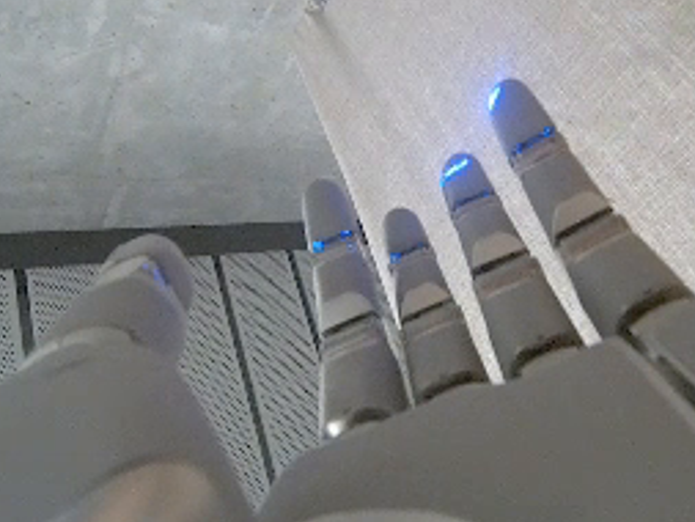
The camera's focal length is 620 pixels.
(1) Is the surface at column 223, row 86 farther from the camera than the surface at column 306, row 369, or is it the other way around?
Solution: The surface at column 306, row 369, I'd say.
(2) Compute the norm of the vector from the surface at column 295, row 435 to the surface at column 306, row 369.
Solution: Somewhere around 0.14 m.
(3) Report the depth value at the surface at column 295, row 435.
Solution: It's about 1.37 m away.
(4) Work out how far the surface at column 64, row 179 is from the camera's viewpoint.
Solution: About 1.23 m from the camera.
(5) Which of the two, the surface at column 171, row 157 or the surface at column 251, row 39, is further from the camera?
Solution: The surface at column 171, row 157 is the more distant one.
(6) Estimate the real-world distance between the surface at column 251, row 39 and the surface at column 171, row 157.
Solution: Roughly 0.31 m in a straight line.
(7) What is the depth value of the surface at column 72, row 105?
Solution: 1.08 m.
